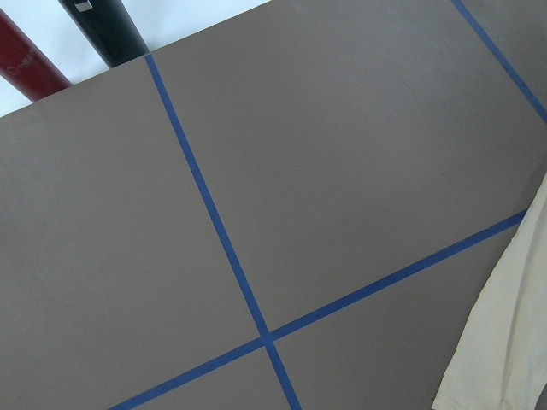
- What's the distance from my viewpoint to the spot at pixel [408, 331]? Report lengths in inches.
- around 16.2 in
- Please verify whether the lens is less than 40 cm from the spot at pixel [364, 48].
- no
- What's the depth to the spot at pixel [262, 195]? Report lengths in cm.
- around 46.6 cm
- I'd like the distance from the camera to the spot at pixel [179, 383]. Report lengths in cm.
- around 41.3 cm
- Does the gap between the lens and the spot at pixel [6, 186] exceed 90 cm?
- no
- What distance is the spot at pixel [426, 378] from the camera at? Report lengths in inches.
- around 15.6 in
